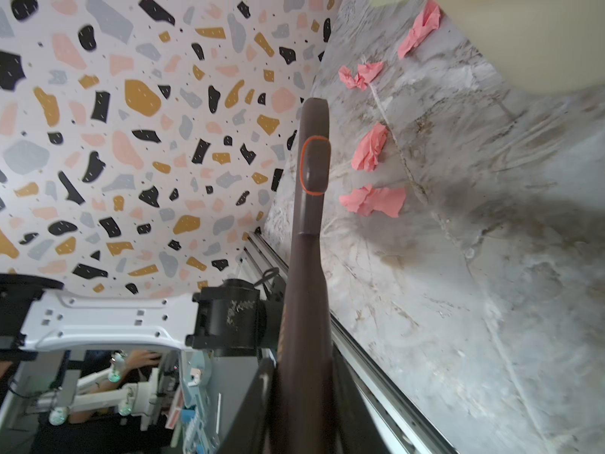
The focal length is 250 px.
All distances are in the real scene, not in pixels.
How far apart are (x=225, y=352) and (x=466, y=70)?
1.294 ft

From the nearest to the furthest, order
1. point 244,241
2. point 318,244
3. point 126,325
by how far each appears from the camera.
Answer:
point 318,244
point 126,325
point 244,241

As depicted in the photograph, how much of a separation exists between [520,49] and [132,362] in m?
1.354

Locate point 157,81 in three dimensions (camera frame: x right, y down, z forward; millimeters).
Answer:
(-288, -269, 501)

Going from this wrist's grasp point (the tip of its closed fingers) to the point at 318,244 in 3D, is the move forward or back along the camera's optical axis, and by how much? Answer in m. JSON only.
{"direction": "forward", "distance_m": 0.056}

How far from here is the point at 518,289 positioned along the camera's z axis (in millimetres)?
189

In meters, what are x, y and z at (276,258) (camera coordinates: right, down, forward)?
(-0.053, 0.061, 0.518)

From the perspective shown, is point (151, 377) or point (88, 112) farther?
point (151, 377)

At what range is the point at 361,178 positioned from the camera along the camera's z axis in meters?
0.360

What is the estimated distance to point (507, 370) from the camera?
184 mm

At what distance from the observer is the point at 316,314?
0.331ft

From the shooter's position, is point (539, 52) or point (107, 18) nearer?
point (539, 52)

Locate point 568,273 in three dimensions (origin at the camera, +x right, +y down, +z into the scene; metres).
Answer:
(0.177, 0.029, 0.170)

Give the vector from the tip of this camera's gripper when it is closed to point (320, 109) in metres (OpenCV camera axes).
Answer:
(0.013, -0.118, 0.063)

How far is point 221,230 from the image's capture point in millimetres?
634

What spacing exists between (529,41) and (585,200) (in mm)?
105

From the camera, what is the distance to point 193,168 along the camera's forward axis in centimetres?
57.0

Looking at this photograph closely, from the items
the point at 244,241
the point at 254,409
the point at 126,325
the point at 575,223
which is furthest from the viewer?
the point at 244,241

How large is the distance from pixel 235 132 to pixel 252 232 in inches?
9.15

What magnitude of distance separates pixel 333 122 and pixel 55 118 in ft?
1.634

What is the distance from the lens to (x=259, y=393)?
0.241 ft

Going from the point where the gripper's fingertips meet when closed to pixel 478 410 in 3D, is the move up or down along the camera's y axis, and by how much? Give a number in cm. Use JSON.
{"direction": "down", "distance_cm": 7.9}

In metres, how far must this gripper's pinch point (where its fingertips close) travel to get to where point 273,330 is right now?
0.268

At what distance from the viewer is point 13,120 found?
43.2 cm

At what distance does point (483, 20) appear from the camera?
0.484ft

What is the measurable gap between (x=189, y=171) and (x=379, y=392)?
52.8 cm

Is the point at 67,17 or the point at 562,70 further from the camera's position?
the point at 67,17
